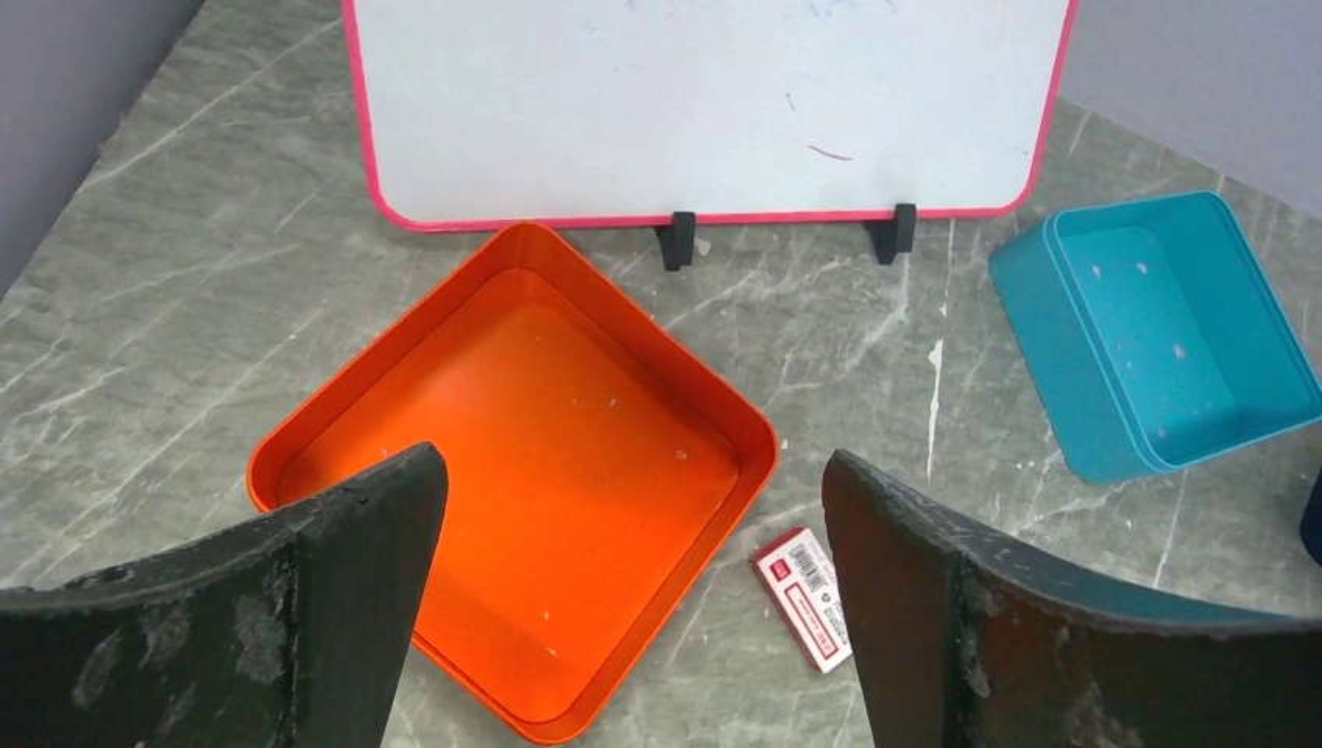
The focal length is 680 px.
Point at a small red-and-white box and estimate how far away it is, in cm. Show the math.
Pixel: (791, 564)
Edge pixels: (777, 540), (847, 656)
Span in the image = sqrt((847 - 777)^2 + (656 - 540)^2) = 135 px
Physical span ≈ 7.2 cm
Distance = focal length * physical span / span in the image = 680 * 7.2 / 135 = 36.3 cm
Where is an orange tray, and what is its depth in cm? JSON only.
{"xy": [608, 451], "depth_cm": 37.5}
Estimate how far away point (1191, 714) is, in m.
0.050
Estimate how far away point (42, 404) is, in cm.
31.1
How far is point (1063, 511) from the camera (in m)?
0.450
